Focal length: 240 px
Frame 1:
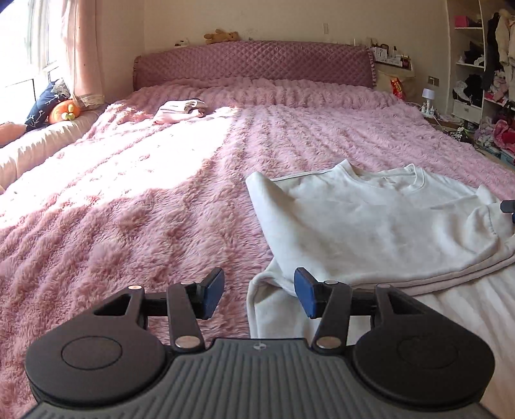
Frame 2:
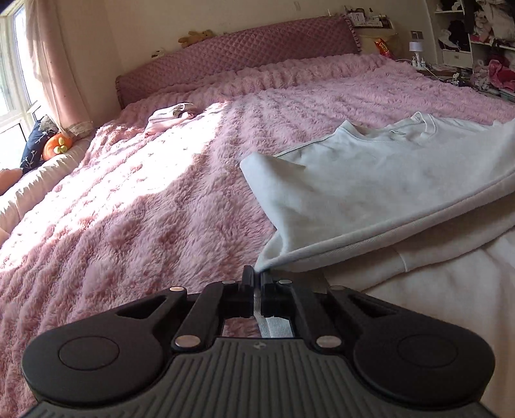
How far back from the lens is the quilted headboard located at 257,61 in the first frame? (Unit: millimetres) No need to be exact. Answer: 1649 mm
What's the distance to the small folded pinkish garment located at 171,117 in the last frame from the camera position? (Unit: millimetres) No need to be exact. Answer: 1083 mm
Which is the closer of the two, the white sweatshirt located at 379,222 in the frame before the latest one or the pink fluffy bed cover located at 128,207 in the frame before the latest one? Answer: the white sweatshirt
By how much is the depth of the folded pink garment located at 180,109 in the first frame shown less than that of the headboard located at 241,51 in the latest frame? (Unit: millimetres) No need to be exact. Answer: 456 mm
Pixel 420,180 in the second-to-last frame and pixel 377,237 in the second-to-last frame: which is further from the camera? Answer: pixel 420,180 in the second-to-last frame
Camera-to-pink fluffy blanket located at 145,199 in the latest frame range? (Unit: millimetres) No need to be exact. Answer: 356 mm
